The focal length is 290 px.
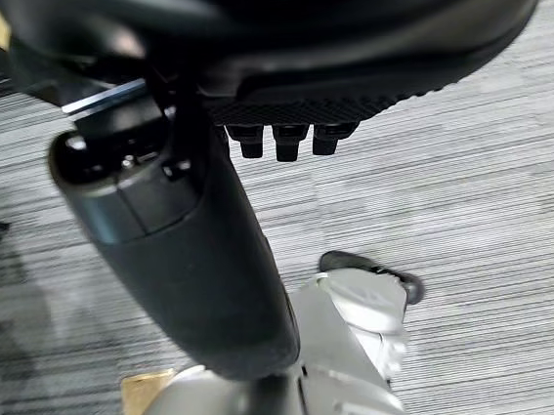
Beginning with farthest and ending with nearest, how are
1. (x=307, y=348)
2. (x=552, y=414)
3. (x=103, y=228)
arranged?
(x=552, y=414)
(x=307, y=348)
(x=103, y=228)

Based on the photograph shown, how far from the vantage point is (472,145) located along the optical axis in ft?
2.07

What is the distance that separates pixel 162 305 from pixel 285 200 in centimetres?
59.9

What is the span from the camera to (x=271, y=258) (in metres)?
0.08

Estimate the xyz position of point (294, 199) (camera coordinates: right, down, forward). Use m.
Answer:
(0.038, -0.017, 0.656)

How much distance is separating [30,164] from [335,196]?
30.54 inches

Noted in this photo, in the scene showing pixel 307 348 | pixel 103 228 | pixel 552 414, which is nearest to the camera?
pixel 103 228

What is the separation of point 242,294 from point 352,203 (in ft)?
1.96

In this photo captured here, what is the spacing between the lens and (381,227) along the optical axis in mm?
623

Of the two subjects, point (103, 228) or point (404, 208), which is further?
point (404, 208)

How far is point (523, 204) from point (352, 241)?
340 millimetres

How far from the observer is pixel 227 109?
0.07m

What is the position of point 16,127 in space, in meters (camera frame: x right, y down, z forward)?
(-0.699, -0.215, 0.777)

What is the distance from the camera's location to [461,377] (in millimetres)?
562

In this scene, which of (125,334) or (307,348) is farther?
(125,334)

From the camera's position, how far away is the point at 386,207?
2.062ft

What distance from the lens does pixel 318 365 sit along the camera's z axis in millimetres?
139

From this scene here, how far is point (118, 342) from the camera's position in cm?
64.0

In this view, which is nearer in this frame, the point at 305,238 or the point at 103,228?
the point at 103,228

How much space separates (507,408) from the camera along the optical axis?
54.6 centimetres

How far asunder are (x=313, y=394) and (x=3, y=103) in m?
1.09

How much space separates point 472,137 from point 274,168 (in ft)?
1.38

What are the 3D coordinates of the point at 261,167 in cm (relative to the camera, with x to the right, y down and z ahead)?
(-3.7, -9.2, 68.1)
